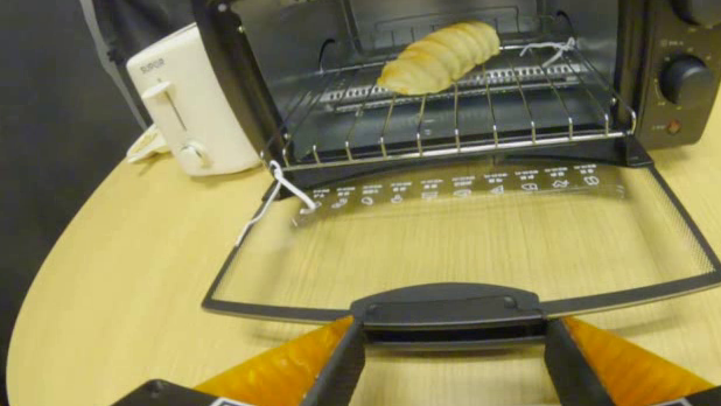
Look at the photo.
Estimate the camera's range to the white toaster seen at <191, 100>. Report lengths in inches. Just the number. 11.8
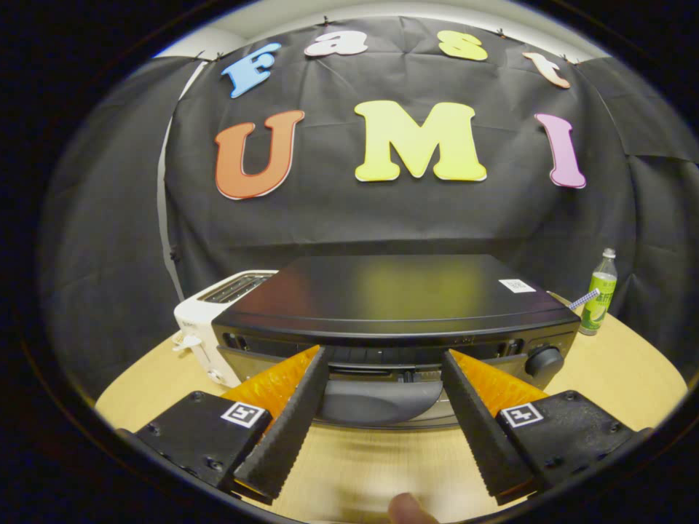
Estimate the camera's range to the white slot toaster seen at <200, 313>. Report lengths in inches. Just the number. 10.2
